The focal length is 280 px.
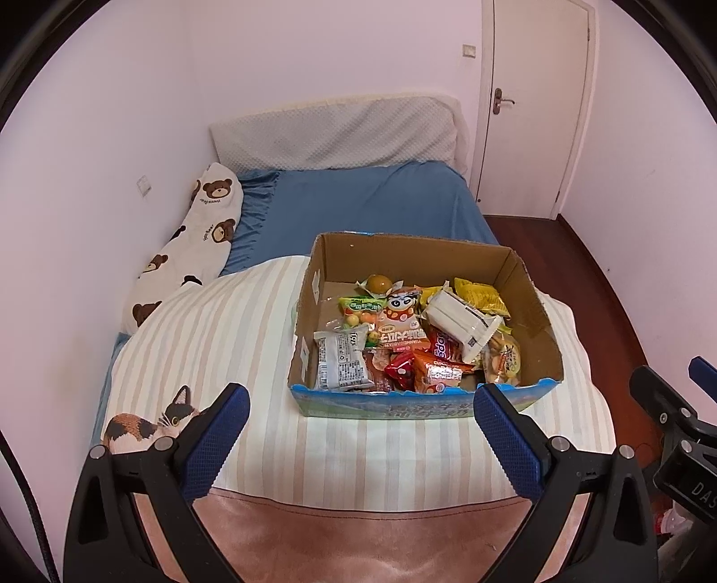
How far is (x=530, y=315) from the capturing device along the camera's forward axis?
361mm

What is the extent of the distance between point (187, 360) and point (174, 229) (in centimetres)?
108.2

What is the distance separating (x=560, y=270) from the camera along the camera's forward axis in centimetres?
151.4

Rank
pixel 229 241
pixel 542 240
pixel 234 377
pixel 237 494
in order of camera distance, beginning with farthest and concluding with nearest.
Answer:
pixel 542 240 → pixel 229 241 → pixel 234 377 → pixel 237 494

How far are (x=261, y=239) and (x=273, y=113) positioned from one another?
844 mm

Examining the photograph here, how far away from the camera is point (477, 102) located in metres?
1.232

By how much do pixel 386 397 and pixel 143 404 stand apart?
0.411 m

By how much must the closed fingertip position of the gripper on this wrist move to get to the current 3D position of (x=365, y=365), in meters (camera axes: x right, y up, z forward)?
(0.010, -0.045, 0.212)

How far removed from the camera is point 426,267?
449 millimetres

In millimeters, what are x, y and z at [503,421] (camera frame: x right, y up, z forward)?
(51, -41, 80)

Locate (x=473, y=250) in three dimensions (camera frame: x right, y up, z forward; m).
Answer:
(0.189, 0.086, 0.416)

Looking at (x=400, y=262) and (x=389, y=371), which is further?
(x=400, y=262)

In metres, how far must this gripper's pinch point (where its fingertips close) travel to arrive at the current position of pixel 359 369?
0.213

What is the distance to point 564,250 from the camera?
1.637 meters

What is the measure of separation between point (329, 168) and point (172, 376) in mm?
1533

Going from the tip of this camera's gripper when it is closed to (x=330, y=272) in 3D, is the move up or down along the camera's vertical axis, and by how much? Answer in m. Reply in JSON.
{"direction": "up", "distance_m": 0.086}

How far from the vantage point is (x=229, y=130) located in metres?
1.327

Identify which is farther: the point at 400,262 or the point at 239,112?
the point at 239,112

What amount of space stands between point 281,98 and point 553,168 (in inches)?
77.09

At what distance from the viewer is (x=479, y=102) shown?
1.226 meters

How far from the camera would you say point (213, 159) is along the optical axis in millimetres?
1420

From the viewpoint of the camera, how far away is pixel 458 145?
145.4 cm

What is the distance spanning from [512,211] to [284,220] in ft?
5.742

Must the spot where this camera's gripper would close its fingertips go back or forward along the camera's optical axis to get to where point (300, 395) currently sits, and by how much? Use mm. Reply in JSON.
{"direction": "forward", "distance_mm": 138}

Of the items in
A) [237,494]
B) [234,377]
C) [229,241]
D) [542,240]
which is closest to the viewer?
[237,494]

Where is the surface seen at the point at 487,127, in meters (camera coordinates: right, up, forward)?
(0.831, 1.124, 1.357)

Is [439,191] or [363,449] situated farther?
[439,191]
